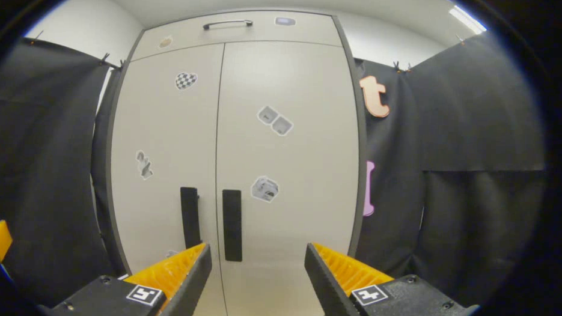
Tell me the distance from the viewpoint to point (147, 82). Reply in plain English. 31.3 centimetres from the camera.
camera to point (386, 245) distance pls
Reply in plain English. Point (386, 245) sits about 81.5 centimetres away.
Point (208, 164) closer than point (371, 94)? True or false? true
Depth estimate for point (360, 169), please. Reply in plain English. Somewhere near 32.4 centimetres.
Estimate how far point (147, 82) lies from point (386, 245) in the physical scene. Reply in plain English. Straight line: 122.3 centimetres.
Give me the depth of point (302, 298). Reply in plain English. That's 30.2 centimetres.
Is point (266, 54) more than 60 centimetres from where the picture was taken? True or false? false
